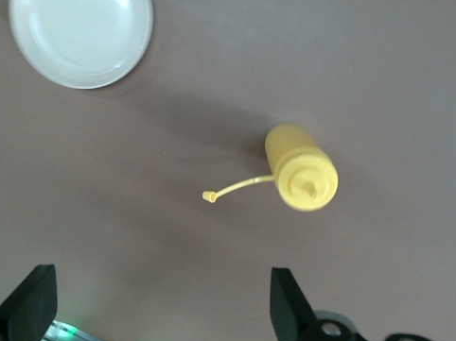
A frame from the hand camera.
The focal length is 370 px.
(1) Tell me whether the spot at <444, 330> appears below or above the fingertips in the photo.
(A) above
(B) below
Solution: (B) below
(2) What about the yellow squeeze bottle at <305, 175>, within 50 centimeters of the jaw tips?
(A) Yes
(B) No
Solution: (A) Yes
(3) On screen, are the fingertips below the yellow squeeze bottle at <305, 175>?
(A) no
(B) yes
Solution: (B) yes
